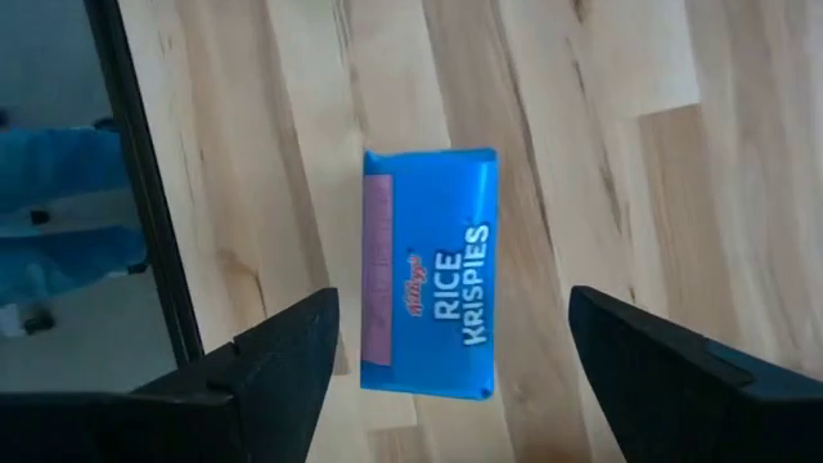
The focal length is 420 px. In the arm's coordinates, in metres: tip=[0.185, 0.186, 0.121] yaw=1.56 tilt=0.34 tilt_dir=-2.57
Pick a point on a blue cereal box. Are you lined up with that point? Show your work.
Blue cereal box: pixel (428, 269)
Spot straight below the gripper: (462, 297)
Gap right in the image ≈ -0.009 m
Gap up in the image ≈ 0.008 m
Image right, in the arm's axes = (cos(yaw), sin(yaw)) = (cos(1.56), sin(1.56)) = (0.011, 1.000)
Image up, in the arm's axes = (-sin(yaw), cos(yaw)) = (-1.000, 0.011)
Move = gap right × image right + gap up × image up = -0.009 × (0.011, 1.000) + 0.008 × (-1.000, 0.011) = (-0.008, -0.009) m
Target = tip + move = (0.185, 0.186) + (-0.008, -0.009) = (0.177, 0.177) m
Distance to move = √((-0.008)² + (-0.009)²) = 0.012 m
Lined up (within 0.02 m)? 0.012 < 0.02, so yes
